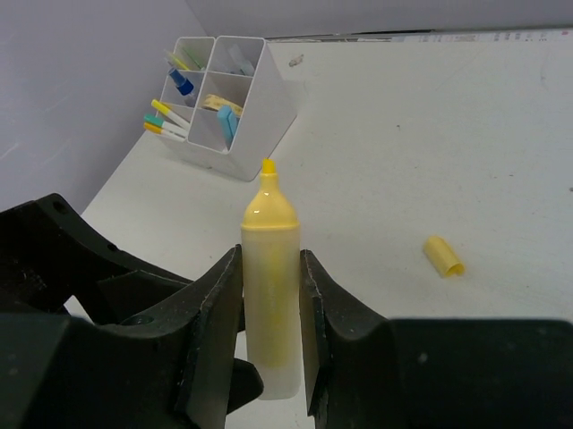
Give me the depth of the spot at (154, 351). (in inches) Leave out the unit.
1.9

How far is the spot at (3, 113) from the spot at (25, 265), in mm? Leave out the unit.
577

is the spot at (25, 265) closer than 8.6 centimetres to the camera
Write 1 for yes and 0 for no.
0

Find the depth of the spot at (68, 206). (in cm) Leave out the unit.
17.5

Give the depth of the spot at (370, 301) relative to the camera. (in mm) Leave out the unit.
371

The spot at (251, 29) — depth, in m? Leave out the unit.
0.752

